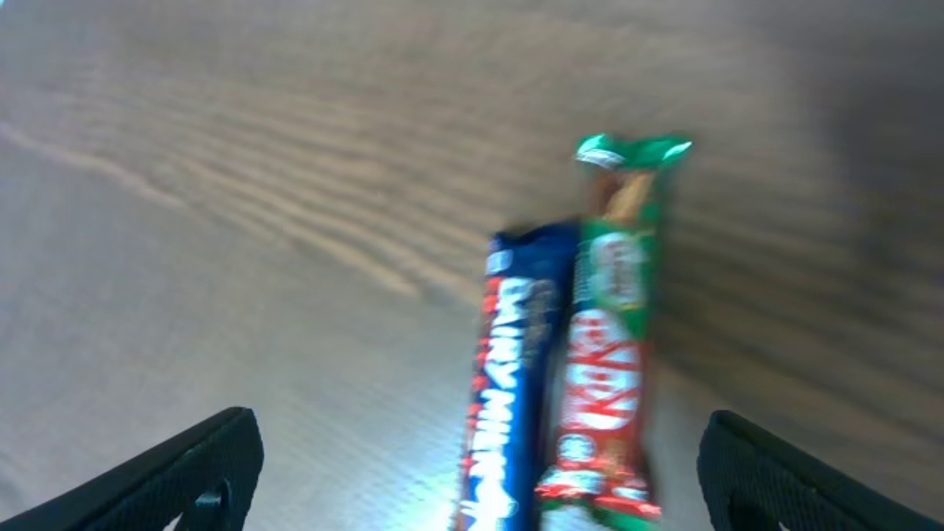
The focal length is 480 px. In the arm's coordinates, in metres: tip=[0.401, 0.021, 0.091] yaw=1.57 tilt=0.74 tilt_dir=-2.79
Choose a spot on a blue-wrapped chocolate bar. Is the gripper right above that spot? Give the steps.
Blue-wrapped chocolate bar: pixel (511, 368)
Where the gripper would land: (541, 410)
Error right in the picture ~ -0.010 m
Error up in the picture ~ 0.015 m
Picture right, in the arm's axes = (cos(yaw), sin(yaw)) = (cos(1.57), sin(1.57)) = (0.001, 1.000)
Picture up, in the arm's axes = (-sin(yaw), cos(yaw)) = (-1.000, 0.001)
Move = error right * picture right + error up * picture up = -0.010 * (0.001, 1.000) + 0.015 * (-1.000, 0.001) = (-0.015, -0.010) m
Goal = tip + move = (0.401, 0.021) + (-0.015, -0.010) = (0.386, 0.011) m
Length of the move = sqrt((-0.015)**2 + (-0.010)**2) = 0.018 m
Lined up (within 0.02 m)? 0.018 < 0.02, so yes
